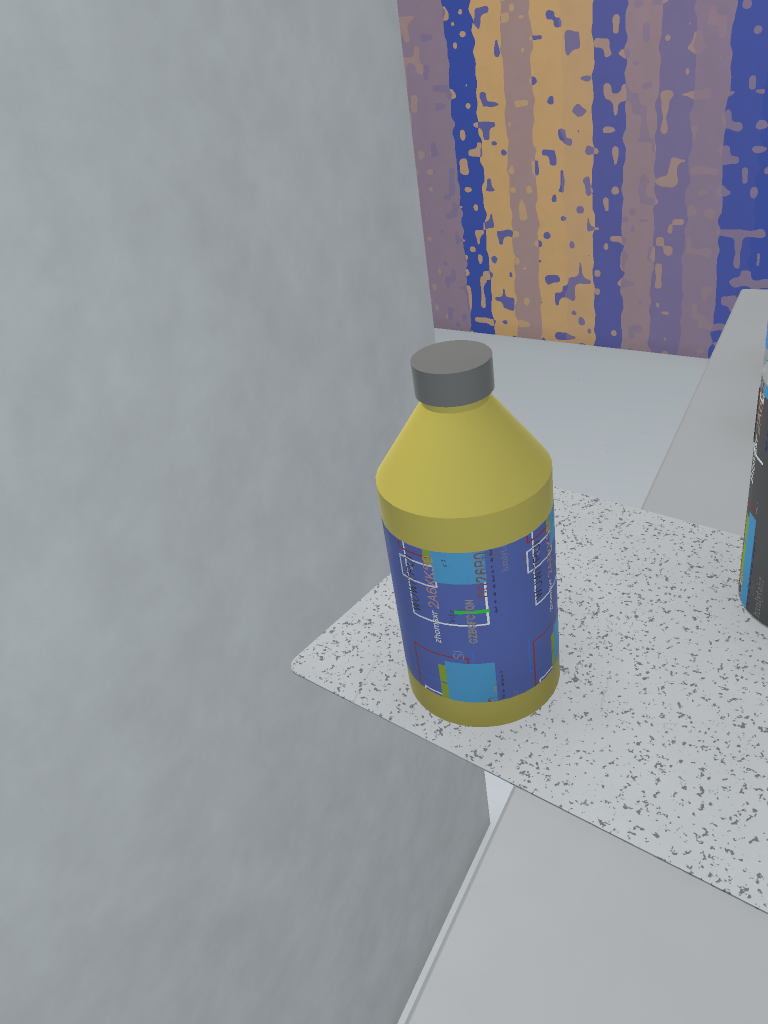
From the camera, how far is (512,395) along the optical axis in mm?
2650

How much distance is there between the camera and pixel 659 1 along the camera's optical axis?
7.336 ft

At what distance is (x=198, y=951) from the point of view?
704 millimetres

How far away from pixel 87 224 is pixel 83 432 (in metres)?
0.121

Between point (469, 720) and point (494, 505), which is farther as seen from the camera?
point (469, 720)

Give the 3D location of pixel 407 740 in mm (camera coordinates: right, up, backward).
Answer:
(28, -276, -1025)

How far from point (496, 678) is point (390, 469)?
0.099m

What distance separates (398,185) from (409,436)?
1.835ft

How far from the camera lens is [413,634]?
1.165 ft

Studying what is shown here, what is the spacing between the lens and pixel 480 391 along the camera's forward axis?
30.4 centimetres

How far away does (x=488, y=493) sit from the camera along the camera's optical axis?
30.7 cm

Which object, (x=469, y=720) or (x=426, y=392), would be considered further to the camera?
(x=469, y=720)

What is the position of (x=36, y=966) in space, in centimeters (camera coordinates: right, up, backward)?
(-22.4, -29.2, -54.6)

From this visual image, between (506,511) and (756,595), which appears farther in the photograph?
(756,595)

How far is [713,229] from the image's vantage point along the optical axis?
2459mm

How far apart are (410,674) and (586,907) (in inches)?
4.85

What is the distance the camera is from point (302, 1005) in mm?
886
